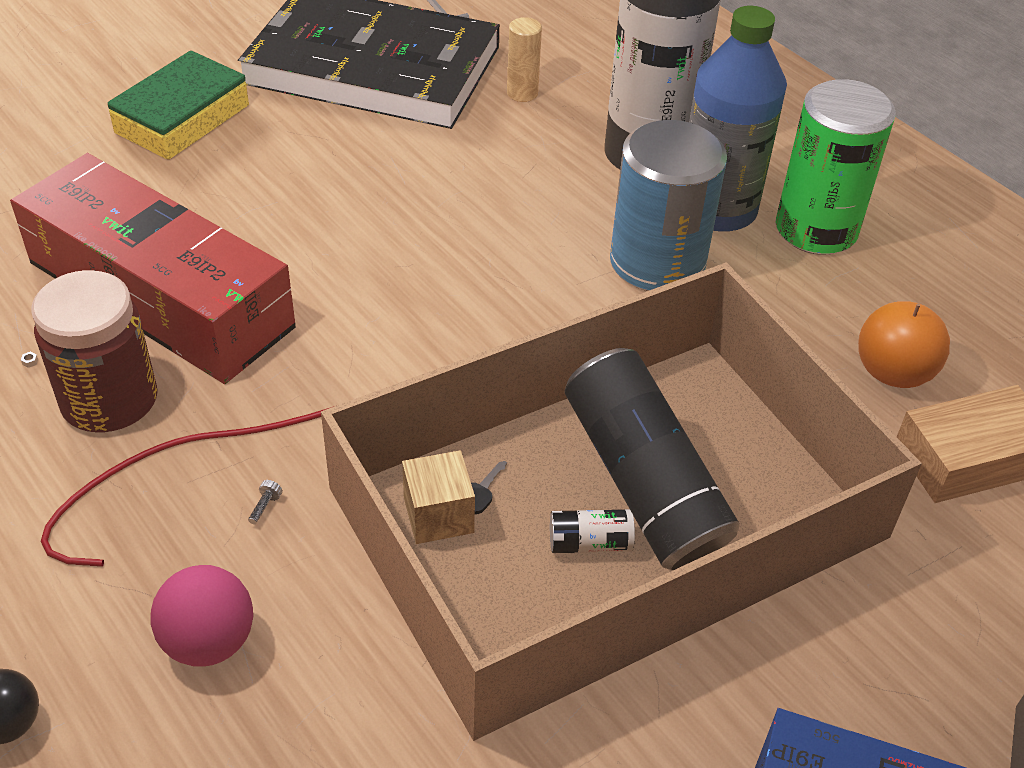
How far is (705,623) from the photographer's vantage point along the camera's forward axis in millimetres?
756

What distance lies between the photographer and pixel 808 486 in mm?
833

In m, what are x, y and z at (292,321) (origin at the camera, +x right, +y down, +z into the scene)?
(-0.158, -0.045, 0.912)

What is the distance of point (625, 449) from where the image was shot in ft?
2.509

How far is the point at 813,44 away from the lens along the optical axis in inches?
94.81

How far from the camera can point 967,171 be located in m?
1.075

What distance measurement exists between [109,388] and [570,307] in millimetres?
334

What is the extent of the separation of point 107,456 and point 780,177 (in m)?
0.582

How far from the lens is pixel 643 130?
0.913m

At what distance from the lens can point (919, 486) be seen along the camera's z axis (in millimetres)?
840

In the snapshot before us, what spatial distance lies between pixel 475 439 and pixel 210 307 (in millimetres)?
196

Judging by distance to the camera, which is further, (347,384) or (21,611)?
(347,384)

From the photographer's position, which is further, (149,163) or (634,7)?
(149,163)

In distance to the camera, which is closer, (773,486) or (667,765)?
(667,765)

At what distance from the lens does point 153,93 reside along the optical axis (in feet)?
3.468

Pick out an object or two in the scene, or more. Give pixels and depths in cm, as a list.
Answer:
- can (834, 165): 92.9 cm
- bottle (742, 111): 92.7 cm

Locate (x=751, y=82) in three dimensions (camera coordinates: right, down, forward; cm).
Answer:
(17.3, -21.8, 91.8)

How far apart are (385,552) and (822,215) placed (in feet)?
1.451
